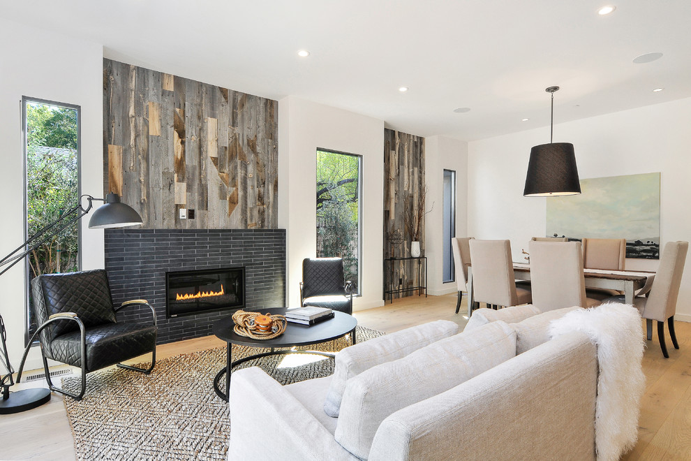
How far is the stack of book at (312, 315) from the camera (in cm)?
301.2
